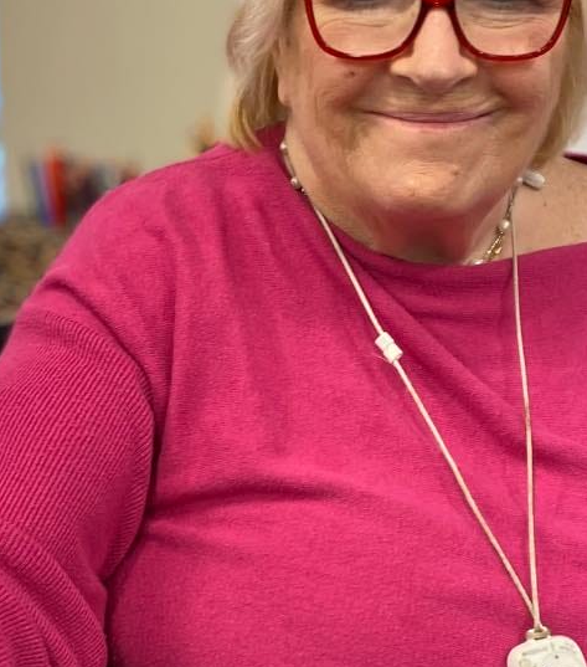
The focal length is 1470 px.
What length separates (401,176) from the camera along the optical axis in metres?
1.03

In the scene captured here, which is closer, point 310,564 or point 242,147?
point 310,564

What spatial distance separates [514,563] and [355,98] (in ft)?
1.12

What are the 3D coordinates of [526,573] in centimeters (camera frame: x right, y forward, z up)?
(16, 101, -17)

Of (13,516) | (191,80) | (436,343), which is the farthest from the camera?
(191,80)

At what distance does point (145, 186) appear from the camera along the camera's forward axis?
114 centimetres

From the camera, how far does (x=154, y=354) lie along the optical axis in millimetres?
1019

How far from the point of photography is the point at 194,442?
101 centimetres

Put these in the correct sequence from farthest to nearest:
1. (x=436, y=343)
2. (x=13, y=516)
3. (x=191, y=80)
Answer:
1. (x=191, y=80)
2. (x=436, y=343)
3. (x=13, y=516)

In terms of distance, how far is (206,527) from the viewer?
1.01 metres

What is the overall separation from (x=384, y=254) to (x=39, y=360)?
0.92ft

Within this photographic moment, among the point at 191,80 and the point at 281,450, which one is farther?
the point at 191,80

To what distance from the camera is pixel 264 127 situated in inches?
46.9

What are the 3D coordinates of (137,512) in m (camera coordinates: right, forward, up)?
(-0.11, 1.01, -0.12)

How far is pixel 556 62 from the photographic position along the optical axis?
109 centimetres

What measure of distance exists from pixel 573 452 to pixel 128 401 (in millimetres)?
324

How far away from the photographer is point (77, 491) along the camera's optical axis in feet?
3.11

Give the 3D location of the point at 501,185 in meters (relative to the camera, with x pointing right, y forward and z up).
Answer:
(0.15, 1.08, 0.11)

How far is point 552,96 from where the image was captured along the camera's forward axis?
1.09 metres

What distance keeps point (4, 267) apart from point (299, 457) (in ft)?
3.69

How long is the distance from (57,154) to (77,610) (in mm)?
1754

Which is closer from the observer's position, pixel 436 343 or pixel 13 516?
pixel 13 516

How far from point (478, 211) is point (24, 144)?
220 cm
